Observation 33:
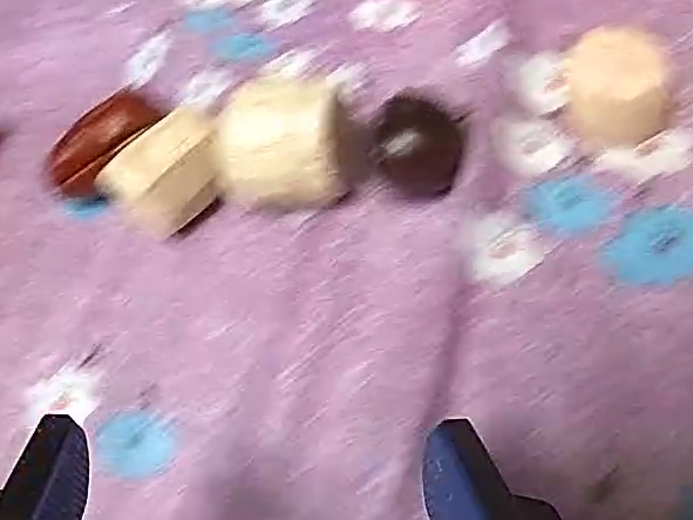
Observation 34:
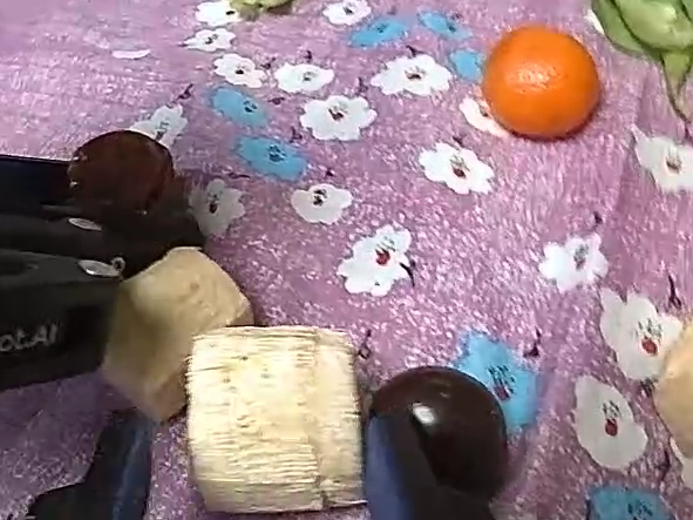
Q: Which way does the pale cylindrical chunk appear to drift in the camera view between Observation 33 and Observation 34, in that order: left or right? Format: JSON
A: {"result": "left"}
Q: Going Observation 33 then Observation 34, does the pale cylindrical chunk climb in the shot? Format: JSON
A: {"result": "no"}
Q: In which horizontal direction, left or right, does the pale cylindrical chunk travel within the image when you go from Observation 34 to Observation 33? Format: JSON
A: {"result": "right"}
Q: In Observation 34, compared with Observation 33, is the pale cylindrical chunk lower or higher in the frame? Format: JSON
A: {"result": "lower"}
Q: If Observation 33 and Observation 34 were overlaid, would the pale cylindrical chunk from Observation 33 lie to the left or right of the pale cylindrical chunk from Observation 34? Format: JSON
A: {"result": "right"}
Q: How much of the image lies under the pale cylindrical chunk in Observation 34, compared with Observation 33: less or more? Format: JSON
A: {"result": "less"}
